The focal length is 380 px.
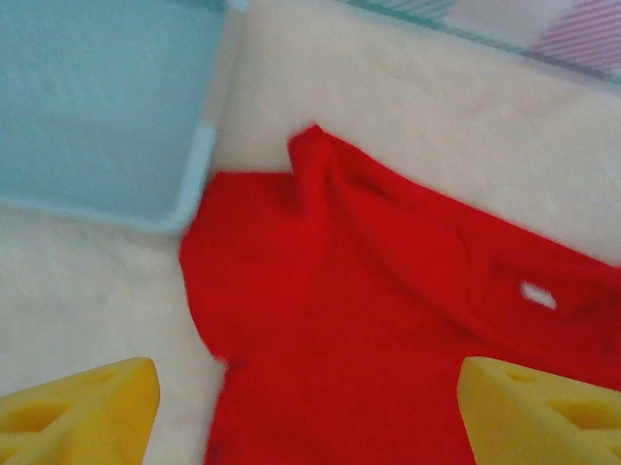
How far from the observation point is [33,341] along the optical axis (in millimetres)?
265

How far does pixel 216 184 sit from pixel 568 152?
30.4 centimetres

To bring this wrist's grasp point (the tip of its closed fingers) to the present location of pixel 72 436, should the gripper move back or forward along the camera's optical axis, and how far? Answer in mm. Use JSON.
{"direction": "back", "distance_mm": 32}

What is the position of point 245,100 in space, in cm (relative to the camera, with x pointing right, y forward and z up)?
(-4.9, 31.0, 10.9)

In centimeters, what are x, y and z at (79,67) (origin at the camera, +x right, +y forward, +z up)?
(-17.6, 29.4, 13.0)

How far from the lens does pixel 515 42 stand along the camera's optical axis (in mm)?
355

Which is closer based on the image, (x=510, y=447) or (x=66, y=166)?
(x=510, y=447)

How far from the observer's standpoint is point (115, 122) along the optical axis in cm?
29.1

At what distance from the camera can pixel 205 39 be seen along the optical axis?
30.8cm

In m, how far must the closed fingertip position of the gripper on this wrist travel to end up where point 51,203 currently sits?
0.182

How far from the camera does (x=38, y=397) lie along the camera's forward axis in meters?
0.071

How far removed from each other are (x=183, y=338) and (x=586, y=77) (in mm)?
425

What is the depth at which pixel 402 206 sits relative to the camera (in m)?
0.298

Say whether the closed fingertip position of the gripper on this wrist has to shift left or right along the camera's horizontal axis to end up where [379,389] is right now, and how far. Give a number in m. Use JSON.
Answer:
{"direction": "right", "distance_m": 0.053}

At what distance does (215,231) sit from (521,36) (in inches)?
12.94

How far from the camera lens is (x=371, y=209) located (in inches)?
11.41

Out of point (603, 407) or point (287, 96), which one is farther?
point (287, 96)

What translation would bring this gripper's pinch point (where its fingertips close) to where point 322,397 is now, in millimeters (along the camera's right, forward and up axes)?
(12, 173, -80)

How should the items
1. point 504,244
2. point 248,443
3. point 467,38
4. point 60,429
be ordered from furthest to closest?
point 467,38 > point 504,244 > point 248,443 > point 60,429

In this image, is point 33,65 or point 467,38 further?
point 467,38

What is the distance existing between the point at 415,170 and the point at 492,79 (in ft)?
0.379

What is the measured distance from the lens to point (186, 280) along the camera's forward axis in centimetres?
26.3

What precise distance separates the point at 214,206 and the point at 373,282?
13.1 cm

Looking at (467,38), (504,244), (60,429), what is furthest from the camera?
(467,38)

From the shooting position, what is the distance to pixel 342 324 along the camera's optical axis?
11.04 inches

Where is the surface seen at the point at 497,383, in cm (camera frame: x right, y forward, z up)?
(3.9, 7.6, -3.0)

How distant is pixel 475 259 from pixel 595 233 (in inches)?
4.74
